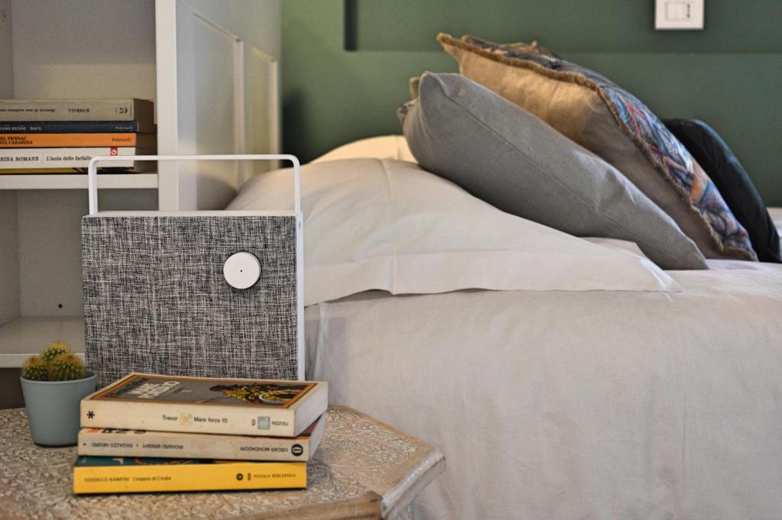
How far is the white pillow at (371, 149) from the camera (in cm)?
215.2
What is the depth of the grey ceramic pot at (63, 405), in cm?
81.6
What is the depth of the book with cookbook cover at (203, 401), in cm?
74.8
